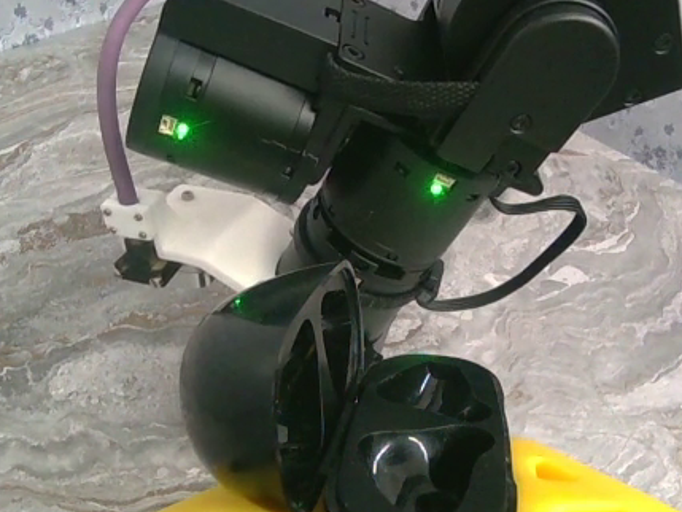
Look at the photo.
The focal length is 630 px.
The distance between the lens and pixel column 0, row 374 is 35.6 cm.
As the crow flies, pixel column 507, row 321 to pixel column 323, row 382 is 38.3 cm.
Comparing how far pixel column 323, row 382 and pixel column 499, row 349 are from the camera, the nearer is pixel column 323, row 382.
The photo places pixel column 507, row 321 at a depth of 44.2 cm.
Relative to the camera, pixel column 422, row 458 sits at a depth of 7.3 cm.
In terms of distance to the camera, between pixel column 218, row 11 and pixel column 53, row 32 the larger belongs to pixel column 53, row 32.
